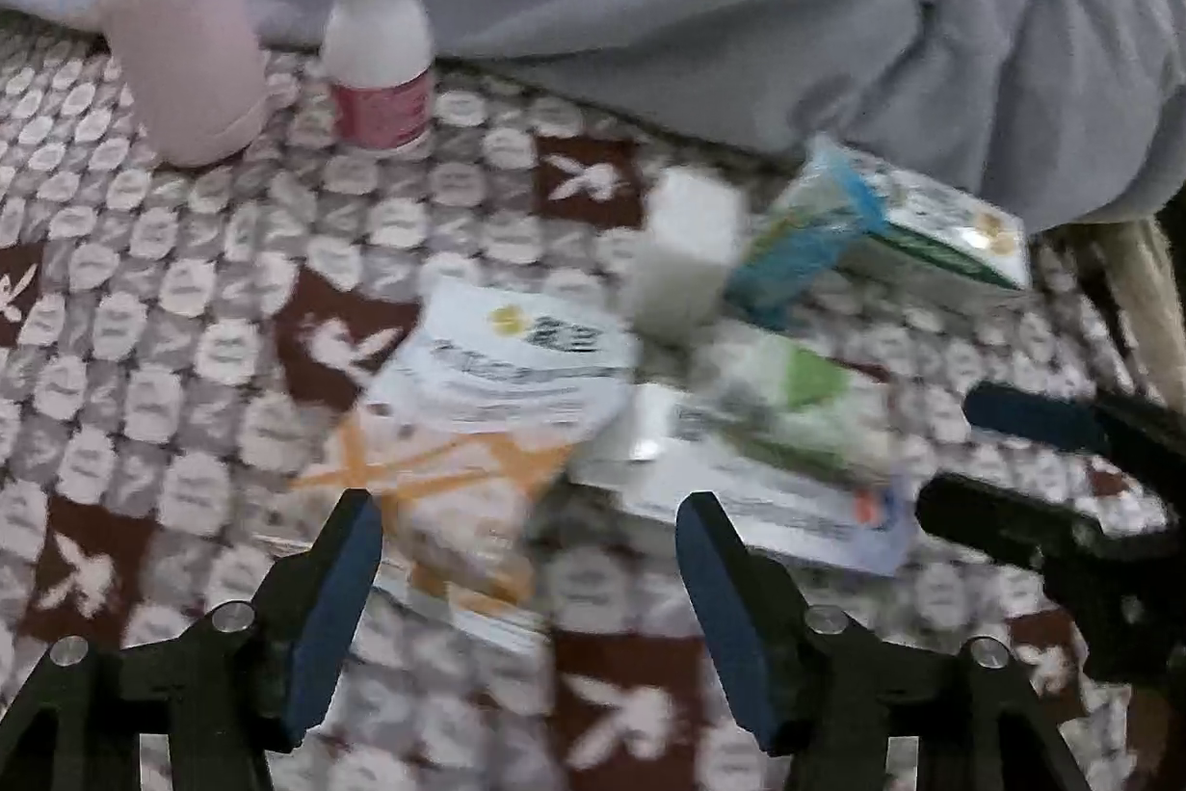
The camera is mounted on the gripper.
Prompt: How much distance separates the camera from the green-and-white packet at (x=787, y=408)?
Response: 18 cm

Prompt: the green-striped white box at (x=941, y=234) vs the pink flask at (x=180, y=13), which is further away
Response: the green-striped white box

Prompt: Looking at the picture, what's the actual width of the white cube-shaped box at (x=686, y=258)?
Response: 3 cm

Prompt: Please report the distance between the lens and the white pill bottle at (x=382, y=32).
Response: 21 cm

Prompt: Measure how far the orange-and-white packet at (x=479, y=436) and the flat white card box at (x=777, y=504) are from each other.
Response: 10 cm

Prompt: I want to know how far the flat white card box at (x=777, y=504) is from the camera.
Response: 18 cm

